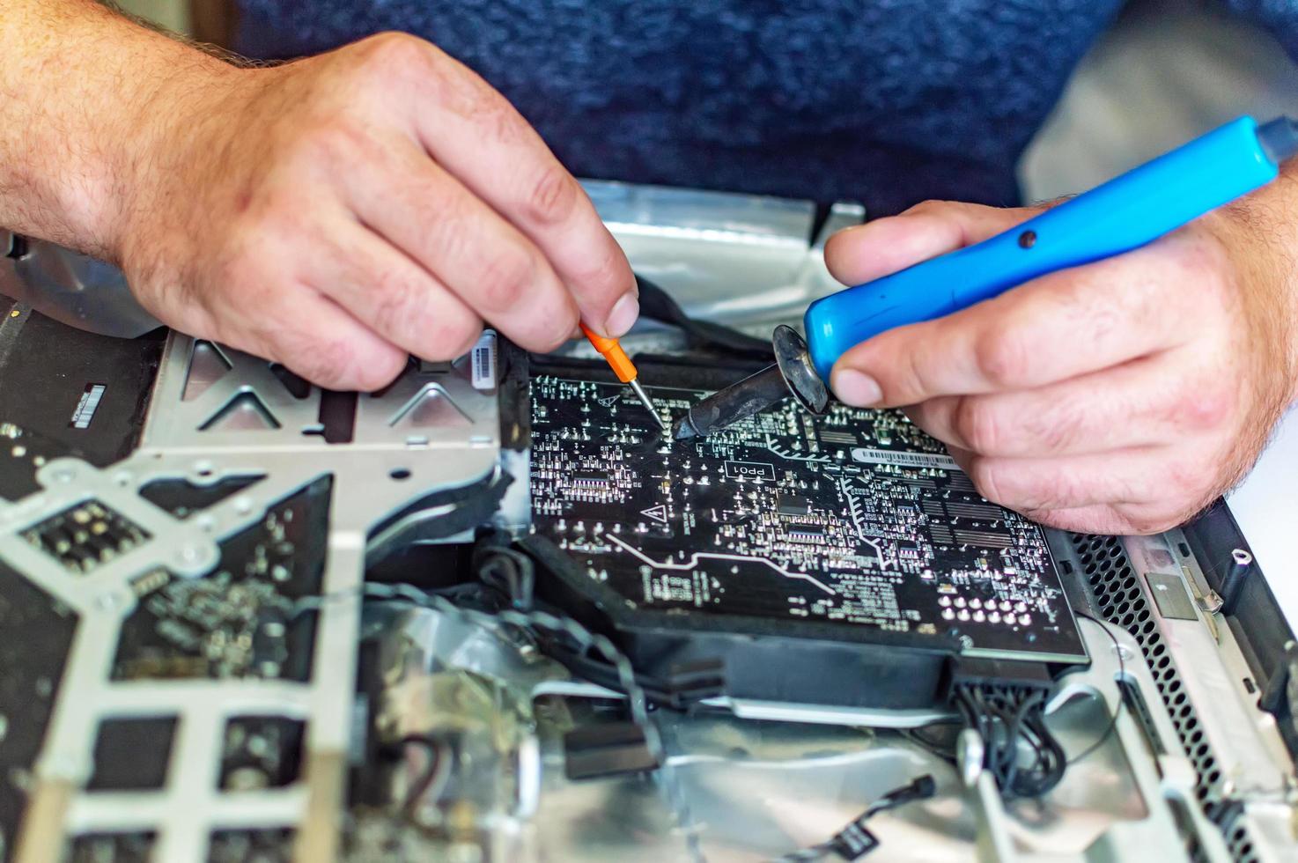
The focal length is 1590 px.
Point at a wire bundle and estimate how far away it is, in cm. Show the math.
Pixel: (1013, 736)
Edges: (979, 684), (1048, 791)
Apparent size = sqrt((1048 - 979)**2 + (791 - 684)**2) = 127 px
True size ~ 2.9 cm
Depth = focal length * true size / apparent size = 1590 * 2.9 / 127 = 36.3 cm
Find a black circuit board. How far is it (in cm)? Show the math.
Pixel: (792, 520)
Edges: (535, 458), (1060, 586)
Apparent size = sqrt((1060 - 535)**2 + (586 - 458)**2) = 540 px
True size ~ 13.6 cm
Depth = focal length * true size / apparent size = 1590 * 13.6 / 540 = 40.0 cm
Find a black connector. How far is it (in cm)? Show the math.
Pixel: (994, 674)
Edges: (947, 674), (1049, 675)
Apparent size = sqrt((1049 - 947)**2 + (675 - 674)**2) = 102 px
True size ~ 2.4 cm
Depth = focal length * true size / apparent size = 1590 * 2.4 / 102 = 37.4 cm
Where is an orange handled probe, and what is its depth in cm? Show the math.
Pixel: (623, 370)
Edges: (583, 323), (666, 430)
Apparent size = sqrt((666 - 583)**2 + (430 - 323)**2) = 135 px
True size ~ 3.6 cm
Depth = focal length * true size / apparent size = 1590 * 3.6 / 135 = 42.4 cm
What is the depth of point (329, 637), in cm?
33.1
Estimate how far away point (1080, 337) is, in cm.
36.2
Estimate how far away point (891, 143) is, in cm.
54.4
